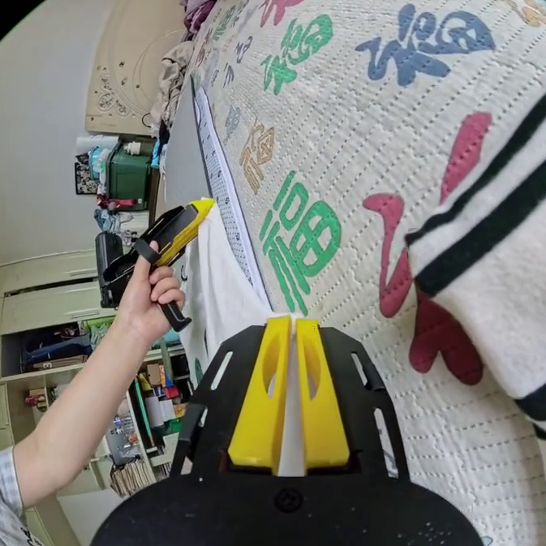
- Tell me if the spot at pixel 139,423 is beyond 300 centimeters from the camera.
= no
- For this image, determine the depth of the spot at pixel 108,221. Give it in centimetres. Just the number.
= 186.6
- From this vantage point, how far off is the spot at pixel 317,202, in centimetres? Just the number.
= 19.9
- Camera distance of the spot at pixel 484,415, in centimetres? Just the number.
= 7.5
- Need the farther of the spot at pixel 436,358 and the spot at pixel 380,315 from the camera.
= spot at pixel 380,315
